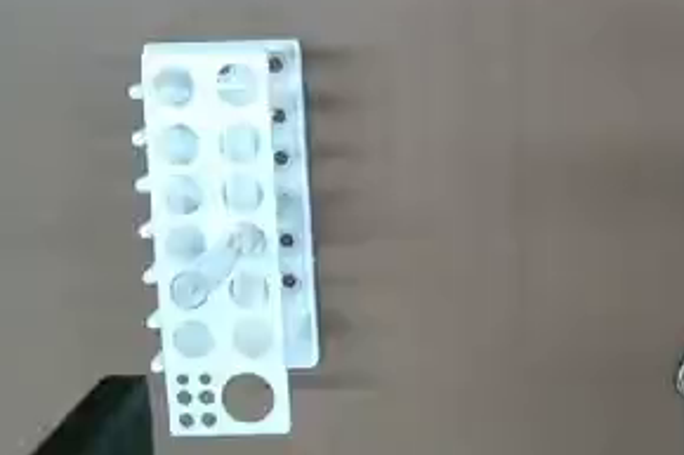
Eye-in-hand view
**Question:** What distance separates the white test tube rack at pixel 225,236 from the camera, in meters? Roughly is fine.
**Answer:** 0.51

